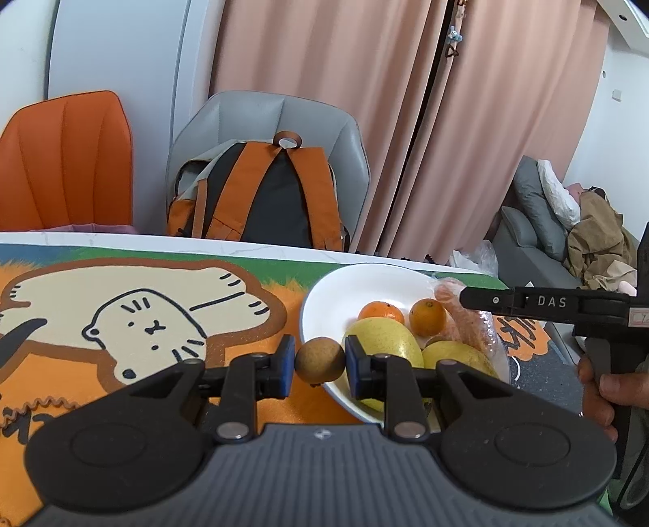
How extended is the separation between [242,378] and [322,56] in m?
1.377

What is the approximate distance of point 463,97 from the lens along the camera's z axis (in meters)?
1.229

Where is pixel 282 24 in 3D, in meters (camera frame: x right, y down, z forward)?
(-0.164, -1.049, 0.961)

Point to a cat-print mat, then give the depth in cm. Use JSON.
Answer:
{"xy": [142, 316], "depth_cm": 24.6}

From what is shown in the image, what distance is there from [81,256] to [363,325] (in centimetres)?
33.5

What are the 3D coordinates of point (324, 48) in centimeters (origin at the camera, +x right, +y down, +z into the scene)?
(1.6, -96.0, 104.9)

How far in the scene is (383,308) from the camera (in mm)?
268

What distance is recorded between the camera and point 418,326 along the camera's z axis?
11.30 inches

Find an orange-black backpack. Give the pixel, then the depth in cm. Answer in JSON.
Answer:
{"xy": [264, 195], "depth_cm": 57.6}

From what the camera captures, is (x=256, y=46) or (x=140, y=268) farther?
(x=256, y=46)

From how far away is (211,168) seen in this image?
0.583 meters

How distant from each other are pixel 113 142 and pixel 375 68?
3.644 feet

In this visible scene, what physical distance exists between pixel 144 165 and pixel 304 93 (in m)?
0.774

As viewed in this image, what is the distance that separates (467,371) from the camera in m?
0.088

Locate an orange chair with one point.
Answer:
[65,162]

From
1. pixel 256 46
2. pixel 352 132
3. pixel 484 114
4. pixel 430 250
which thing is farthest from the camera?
pixel 430 250

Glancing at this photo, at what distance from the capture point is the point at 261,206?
0.567 meters

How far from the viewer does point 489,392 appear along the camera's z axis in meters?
0.075

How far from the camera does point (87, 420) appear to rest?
0.164 ft

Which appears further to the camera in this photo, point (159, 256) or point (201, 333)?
point (159, 256)

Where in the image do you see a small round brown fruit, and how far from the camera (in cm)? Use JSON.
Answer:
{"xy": [319, 359], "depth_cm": 13.0}

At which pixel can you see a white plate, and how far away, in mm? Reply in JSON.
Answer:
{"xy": [365, 280], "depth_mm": 315}
